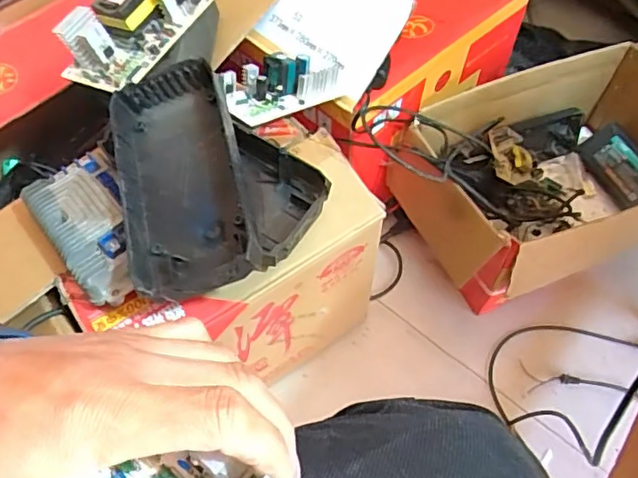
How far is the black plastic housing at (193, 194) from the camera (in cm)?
49.6
